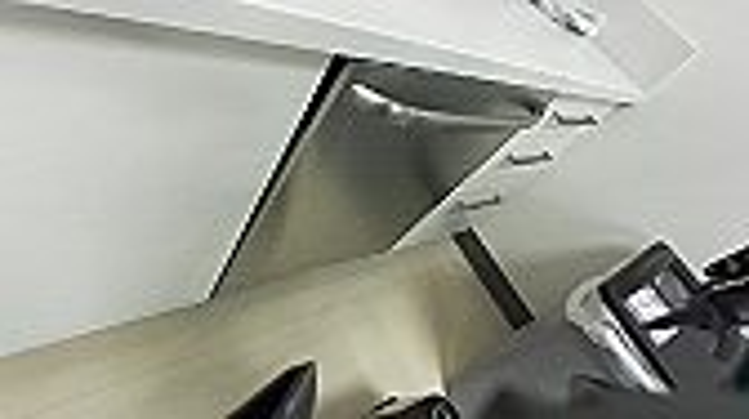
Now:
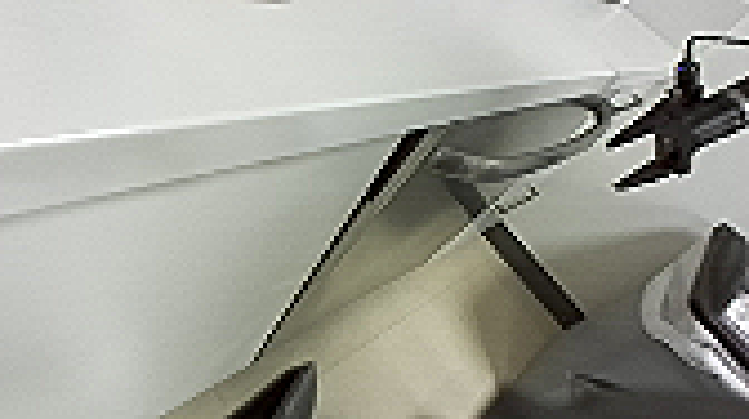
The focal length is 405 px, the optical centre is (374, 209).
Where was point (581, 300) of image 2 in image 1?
[533, 305]
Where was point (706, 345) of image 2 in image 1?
[606, 323]
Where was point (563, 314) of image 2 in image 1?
[517, 317]
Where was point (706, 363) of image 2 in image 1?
[606, 340]
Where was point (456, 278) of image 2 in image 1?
[420, 272]
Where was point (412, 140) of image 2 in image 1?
[337, 75]
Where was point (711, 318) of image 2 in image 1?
[615, 301]
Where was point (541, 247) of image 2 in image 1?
[504, 255]
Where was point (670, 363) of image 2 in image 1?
[581, 343]
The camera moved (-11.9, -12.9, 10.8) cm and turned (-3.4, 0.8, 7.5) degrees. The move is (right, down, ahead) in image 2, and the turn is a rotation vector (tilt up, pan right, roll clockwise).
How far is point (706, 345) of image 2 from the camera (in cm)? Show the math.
Match in image 1: (606, 323)
Lens distortion: small
With the camera's turn undone = (606, 323) rotated by (3.4, -0.8, -7.5) degrees = (607, 267)
Parallax in x = 607 - 706 = -99 px
Pixels from centre = 607 - 374 = 233 px
Depth = (focal length · move right - pixels from centre · move ahead) / parallax = (405 · (-11.9) - 233 · 10.8) / (-99) = (-4819.5 - 2516.4) / (-99) = -7335.9 / (-99) = 74.1 cm
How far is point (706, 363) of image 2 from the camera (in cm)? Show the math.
Match in image 1: (606, 340)
Lens distortion: small
With the camera's turn undone = (606, 340) rotated by (3.4, -0.8, -7.5) degrees = (608, 283)
Parallax in x = 608 - 706 = -98 px
Pixels from centre = 608 - 374 = 234 px
Depth = (focal length · move right - pixels from centre · move ahead) / parallax = (405 · (-11.9) - 234 · 10.8) / (-98) = (-4819.5 - 2527.2) / (-98) = -7346.7 / (-98) = 75.0 cm
